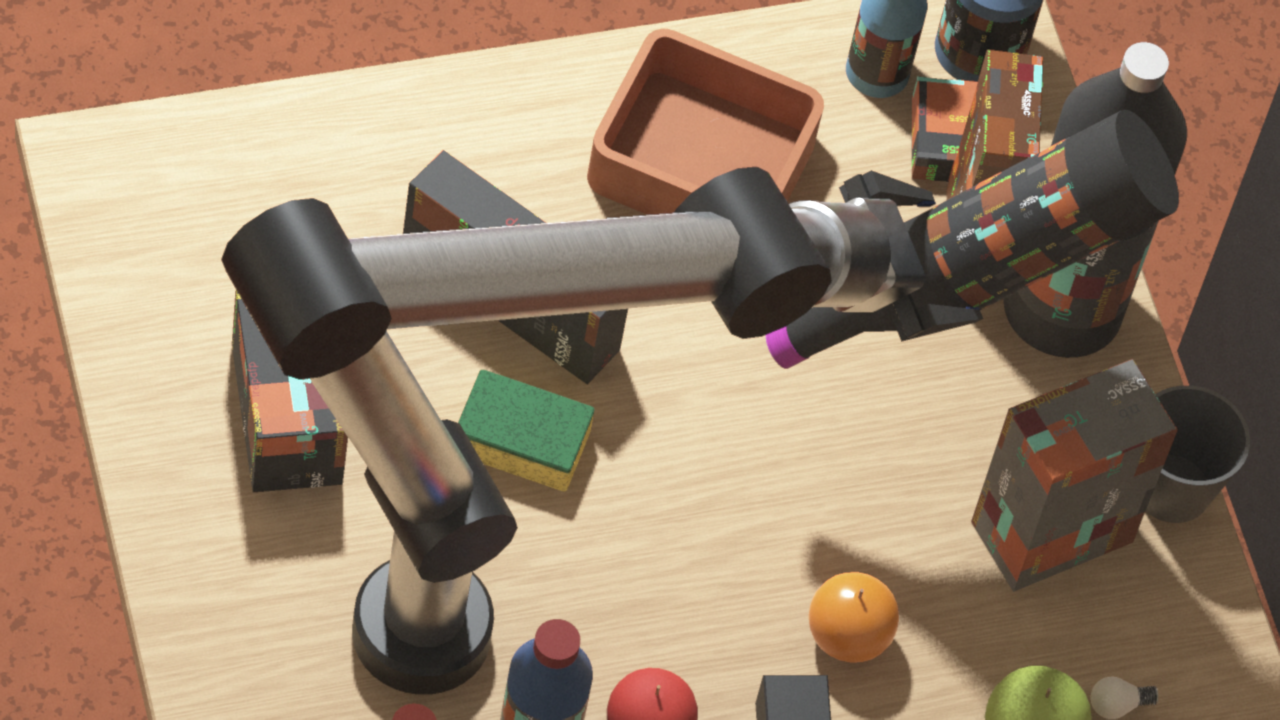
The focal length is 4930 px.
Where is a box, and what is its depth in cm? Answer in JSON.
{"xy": [1073, 474], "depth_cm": 331.8}
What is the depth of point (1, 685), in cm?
405.0
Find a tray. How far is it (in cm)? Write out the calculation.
Position in the image: (698, 124)
Opposite edges: (611, 102), (797, 178)
Size in pixels = √((797 − 611)² + (178 − 102)²) = 201 px
True size ≈ 14.6 cm
Depth = focal length × true size / size in pixels = 4930 × 14.6 / 201 = 358.1 cm
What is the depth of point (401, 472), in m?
3.09
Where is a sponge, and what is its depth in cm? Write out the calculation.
Position in the image: (526, 429)
Opposite edges: (463, 409), (582, 450)
Size in pixels = √((582 − 463)² + (450 − 409)²) = 126 px
True size ≈ 8.8 cm
Depth = focal length × true size / size in pixels = 4930 × 8.8 / 126 = 344.3 cm
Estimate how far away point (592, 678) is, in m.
3.25
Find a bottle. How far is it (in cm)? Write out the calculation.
Position in the image: (549, 676)
Opposite edges: (510, 665), (592, 680)
Size in pixels = √((592 − 510)² + (680 − 665)²) = 83 px
True size ≈ 5.5 cm
Depth = focal length × true size / size in pixels = 4930 × 5.5 / 83 = 326.7 cm
